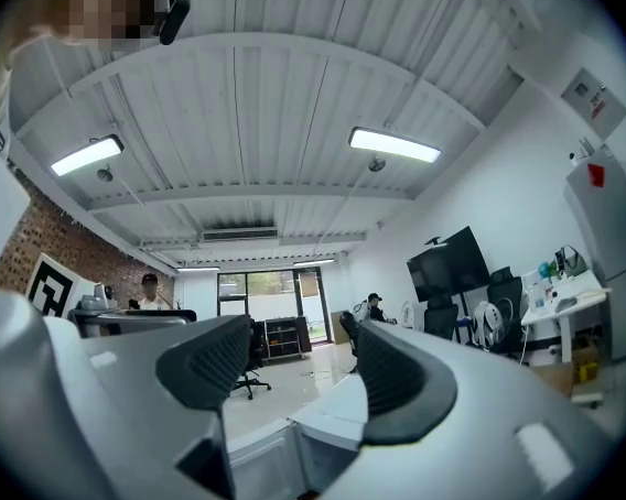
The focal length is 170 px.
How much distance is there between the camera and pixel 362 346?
0.09m

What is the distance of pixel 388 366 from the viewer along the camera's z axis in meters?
0.06

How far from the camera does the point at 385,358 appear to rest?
6.6 cm

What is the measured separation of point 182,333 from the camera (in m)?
0.05

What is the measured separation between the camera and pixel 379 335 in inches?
2.84

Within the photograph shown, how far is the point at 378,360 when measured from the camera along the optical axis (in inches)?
2.75

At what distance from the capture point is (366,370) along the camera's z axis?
0.259 feet

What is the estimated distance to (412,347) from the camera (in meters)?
0.06
